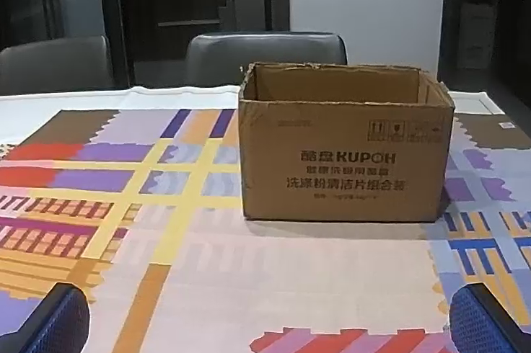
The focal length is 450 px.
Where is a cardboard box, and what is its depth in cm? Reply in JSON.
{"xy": [336, 141], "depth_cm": 46.4}
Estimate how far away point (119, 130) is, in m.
0.786
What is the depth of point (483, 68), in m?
3.510
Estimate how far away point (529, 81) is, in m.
2.818
